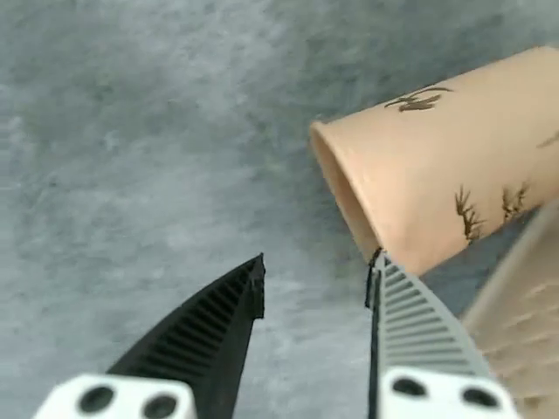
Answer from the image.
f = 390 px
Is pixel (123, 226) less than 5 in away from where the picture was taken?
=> No.
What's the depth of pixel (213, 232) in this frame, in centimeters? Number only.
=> 19.7
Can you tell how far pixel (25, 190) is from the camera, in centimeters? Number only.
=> 20.2
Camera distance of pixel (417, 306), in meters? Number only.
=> 0.100
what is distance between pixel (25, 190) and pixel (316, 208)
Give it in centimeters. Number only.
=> 14.8
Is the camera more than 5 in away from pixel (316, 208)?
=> Yes.
